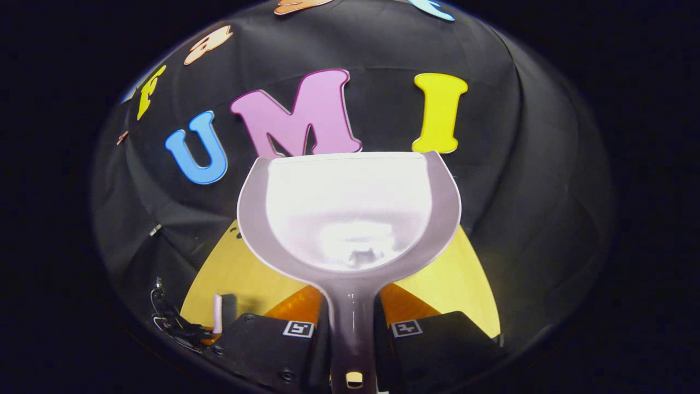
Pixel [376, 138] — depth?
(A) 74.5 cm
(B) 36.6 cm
B
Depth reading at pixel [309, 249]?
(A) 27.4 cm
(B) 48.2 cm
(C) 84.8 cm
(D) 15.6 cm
D
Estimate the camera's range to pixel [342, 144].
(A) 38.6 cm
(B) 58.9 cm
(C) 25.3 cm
A
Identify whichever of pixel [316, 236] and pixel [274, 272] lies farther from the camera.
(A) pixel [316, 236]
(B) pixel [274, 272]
B
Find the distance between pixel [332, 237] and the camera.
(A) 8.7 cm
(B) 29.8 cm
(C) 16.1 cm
C
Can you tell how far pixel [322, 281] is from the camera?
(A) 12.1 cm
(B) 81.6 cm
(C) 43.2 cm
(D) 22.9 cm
A
